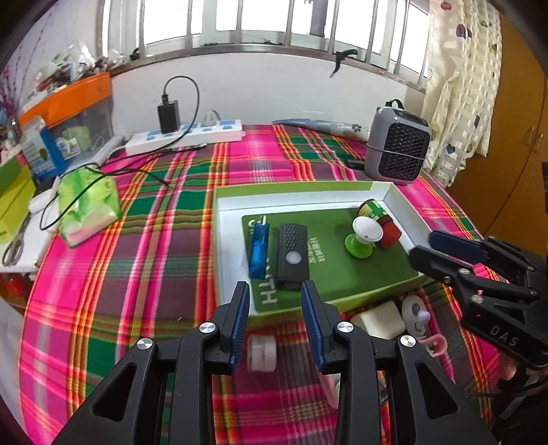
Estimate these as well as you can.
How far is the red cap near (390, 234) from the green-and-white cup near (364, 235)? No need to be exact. 0.04m
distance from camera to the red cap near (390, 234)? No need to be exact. 0.20m
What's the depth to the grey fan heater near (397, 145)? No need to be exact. 0.27m
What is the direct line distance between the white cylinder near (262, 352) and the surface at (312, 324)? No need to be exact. 0.06m
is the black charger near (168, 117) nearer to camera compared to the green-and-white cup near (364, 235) no
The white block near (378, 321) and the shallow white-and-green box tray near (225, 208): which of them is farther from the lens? the shallow white-and-green box tray
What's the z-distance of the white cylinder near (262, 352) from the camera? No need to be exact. 0.12m
